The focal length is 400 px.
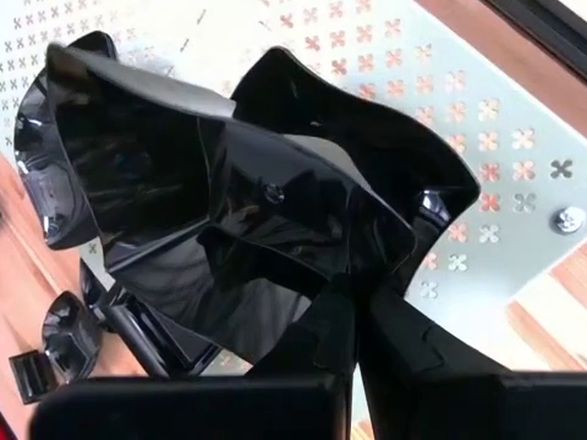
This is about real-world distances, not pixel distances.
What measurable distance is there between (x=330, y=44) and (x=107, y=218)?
10.7 centimetres

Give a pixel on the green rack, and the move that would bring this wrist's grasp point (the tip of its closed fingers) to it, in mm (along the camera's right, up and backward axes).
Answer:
(508, 159), offset (59, 40, -28)

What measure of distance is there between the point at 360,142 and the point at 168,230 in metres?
0.067

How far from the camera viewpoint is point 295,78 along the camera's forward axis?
5.02 inches

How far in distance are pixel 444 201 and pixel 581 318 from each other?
20.3cm

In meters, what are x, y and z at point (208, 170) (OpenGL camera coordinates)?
(-0.025, 0.015, -0.118)

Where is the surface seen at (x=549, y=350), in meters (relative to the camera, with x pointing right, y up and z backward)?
(0.171, -0.087, -0.252)

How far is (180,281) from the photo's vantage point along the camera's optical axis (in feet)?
0.430

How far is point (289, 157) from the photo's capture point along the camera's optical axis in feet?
0.331

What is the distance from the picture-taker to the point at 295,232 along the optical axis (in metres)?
0.112

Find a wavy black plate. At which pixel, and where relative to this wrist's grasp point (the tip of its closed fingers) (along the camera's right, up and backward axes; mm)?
(275, 220), offset (-22, 18, -4)

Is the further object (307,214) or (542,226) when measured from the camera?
(542,226)

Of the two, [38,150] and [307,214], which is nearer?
[307,214]

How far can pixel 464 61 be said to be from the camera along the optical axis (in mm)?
139

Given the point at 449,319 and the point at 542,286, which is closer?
the point at 449,319

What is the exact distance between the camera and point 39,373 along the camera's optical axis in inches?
19.66

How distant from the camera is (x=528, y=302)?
0.255 meters

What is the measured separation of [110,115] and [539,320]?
27.4cm

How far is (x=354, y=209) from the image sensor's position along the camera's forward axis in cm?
9.9
